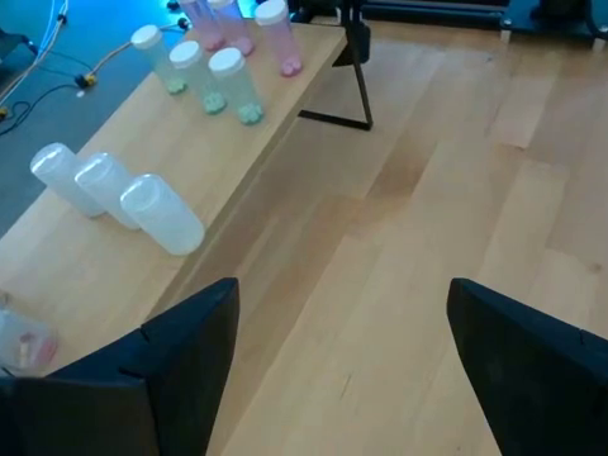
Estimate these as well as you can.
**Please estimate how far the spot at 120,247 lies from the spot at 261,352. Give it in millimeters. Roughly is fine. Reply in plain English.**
The distance is about 171 mm.

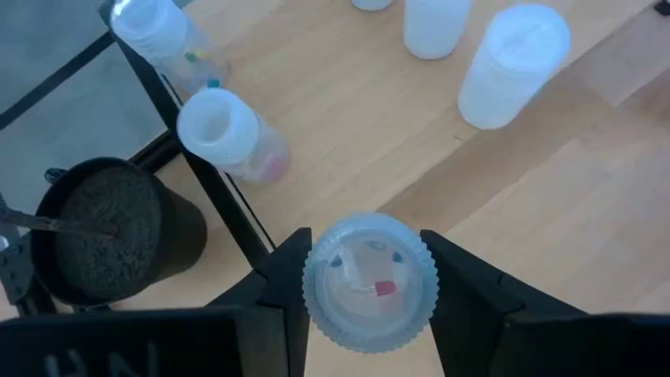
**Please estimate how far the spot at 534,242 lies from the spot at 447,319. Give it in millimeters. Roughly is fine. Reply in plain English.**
The distance is about 268 mm.

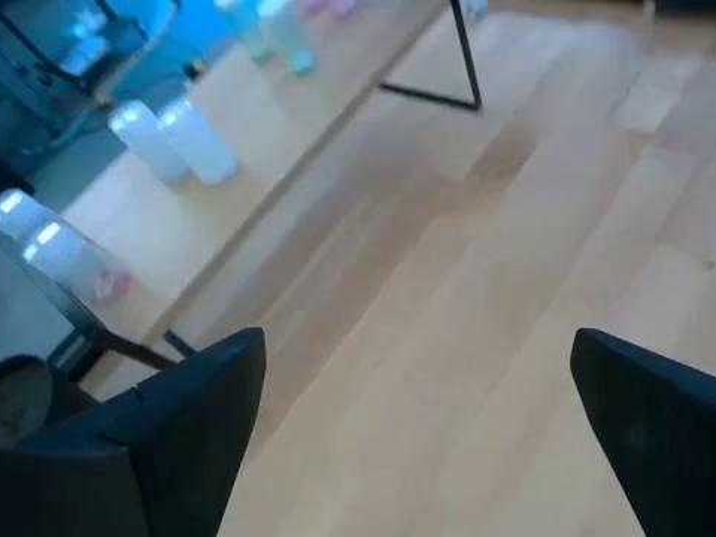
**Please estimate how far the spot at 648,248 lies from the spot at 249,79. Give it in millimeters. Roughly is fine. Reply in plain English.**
The distance is about 390 mm.

